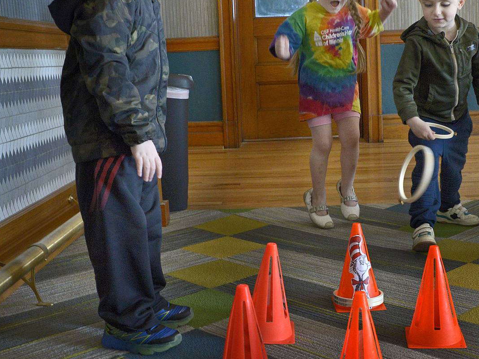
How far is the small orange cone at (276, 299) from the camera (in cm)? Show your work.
Opposite edges: (268, 242), (289, 344)
True size ≈ 24.8 cm
Apparent size = √((289 - 268)² + (344 - 242)²) = 104 px
Focal length ≈ 620 px
Depth = focal length × true size / apparent size = 620 × 24.8 / 104 = 147.8 cm
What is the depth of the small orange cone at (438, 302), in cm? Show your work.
Opposite edges: (432, 245), (460, 348)
True size ≈ 24.2 cm
Apparent size = √((460 - 432)² + (348 - 245)²) = 107 px
Depth = focal length × true size / apparent size = 620 × 24.2 / 107 = 140.2 cm
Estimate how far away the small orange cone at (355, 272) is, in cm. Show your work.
Opposite edges: (357, 221), (371, 310)
True size ≈ 23.1 cm
Apparent size = √((371 - 357)² + (310 - 221)²) = 90 px
Depth = focal length × true size / apparent size = 620 × 23.1 / 90 = 159.1 cm
